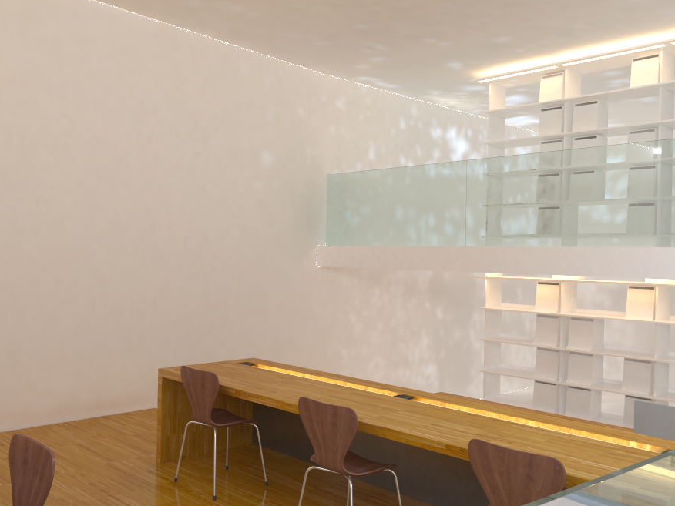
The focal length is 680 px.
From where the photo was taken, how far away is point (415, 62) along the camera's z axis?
6.81 meters

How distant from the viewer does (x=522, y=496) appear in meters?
2.35

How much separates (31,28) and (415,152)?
4.55m

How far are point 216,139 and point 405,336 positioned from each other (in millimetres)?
3412

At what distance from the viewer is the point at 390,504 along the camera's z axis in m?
3.73

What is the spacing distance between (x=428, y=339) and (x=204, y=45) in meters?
4.46

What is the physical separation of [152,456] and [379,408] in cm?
196

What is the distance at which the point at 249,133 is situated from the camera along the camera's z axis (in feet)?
21.8

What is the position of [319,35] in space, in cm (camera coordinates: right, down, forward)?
(-16, -198, 621)

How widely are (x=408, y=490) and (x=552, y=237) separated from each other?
2516 mm

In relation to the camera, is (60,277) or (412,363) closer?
(60,277)

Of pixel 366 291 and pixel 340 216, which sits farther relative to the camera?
pixel 366 291

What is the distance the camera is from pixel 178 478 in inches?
162

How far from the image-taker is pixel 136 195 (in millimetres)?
5858

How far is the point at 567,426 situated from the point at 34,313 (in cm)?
404

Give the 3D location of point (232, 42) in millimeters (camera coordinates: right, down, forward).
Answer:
(-988, -1979, 6464)

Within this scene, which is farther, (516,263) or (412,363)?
(412,363)

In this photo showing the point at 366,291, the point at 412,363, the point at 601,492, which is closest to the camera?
the point at 601,492

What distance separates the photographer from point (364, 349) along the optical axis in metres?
7.79

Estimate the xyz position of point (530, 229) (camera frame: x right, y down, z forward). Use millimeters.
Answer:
(1580, -195, 5553)

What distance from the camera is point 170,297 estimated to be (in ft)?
20.0

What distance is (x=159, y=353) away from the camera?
6.02m

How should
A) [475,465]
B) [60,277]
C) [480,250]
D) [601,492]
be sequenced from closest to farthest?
[601,492]
[475,465]
[60,277]
[480,250]
